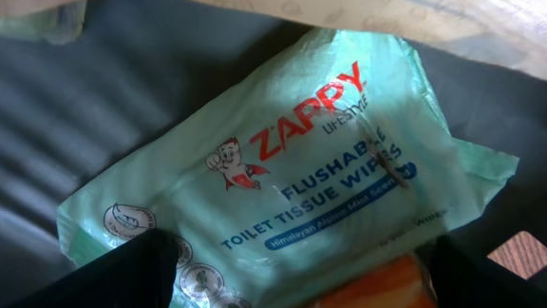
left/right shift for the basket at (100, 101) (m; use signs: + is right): -0.06
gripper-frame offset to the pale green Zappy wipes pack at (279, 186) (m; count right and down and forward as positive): (0.00, -0.02, 0.00)
